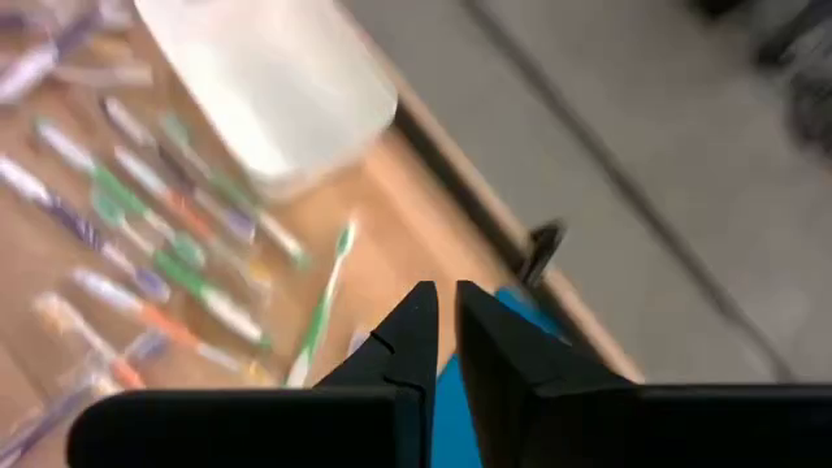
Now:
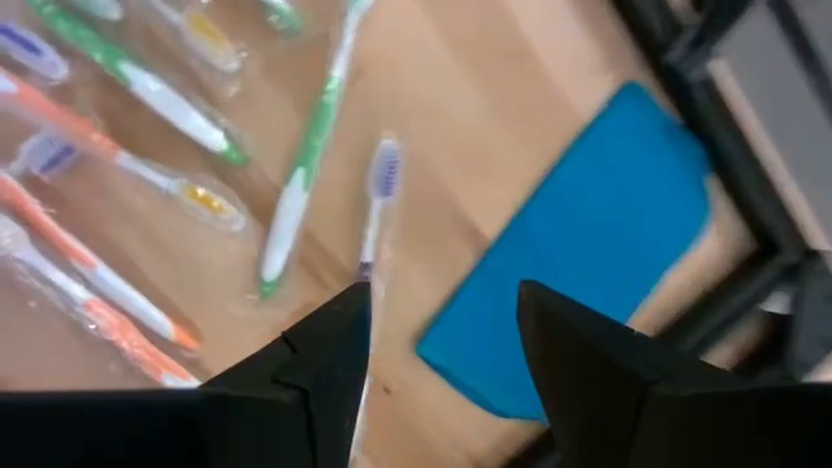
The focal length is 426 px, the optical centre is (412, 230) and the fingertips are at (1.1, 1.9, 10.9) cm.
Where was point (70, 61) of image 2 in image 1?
[172, 291]
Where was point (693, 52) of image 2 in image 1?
[532, 271]
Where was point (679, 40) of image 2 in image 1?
[524, 266]
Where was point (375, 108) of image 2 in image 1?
[352, 309]
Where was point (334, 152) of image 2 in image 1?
[327, 337]
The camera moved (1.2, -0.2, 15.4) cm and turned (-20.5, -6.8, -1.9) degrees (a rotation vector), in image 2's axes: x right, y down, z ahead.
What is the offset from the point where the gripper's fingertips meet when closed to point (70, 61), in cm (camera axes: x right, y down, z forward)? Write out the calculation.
In image 1: (172, 291)
Lens distortion: small
Corrected for the turn = (172, 291) rotated by (20.5, 6.8, 1.9) degrees = (233, 131)
Shift in x = 233 − 70 = 163 px
Pixels from centre = 233 − 412 = -179 px
Depth = (focal length × move right − pixels from centre × move ahead) / shift = (426 × 1.2 − (-179) × 15.4) / 163 = (511.2 − (-2756.6)) / 163 = 3267.8 / 163 = 20.0 cm
Right of the camera ≈ -16.3 cm
Down from the camera ≈ -8.1 cm
Offset = (right, down, depth) − fingertips = (-16.3, -8.1, 20.0) − (1.1, 1.9, 10.9) = (-17.4, -10.0, 9.1) cm
Between the fingers? no
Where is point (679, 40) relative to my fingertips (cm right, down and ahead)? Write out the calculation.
In image 1: (524, 266)
Lens distortion: small
Corrected for the turn = (524, 266) rotated by (20.5, 6.8, 1.9) degrees = (587, 114)
Shift in x = 587 − 679 = -92 px
Pixels from centre = 587 − 412 = 175 px
Depth = (focal length × move right − pixels from centre × move ahead) / shift = (426 × 1.2 − 175 × 15.4) / (-92) = (511.2 − 2695) / (-92) = -2183.8 / (-92) = 23.7 cm
Right of the camera ≈ 15.0 cm
Down from the camera ≈ -10.7 cm
Offset = (right, down, depth) − fingertips = (15.0, -10.7, 23.7) − (1.1, 1.9, 10.9) = (13.9, -12.6, 12.8) cm
Between the fingers? no
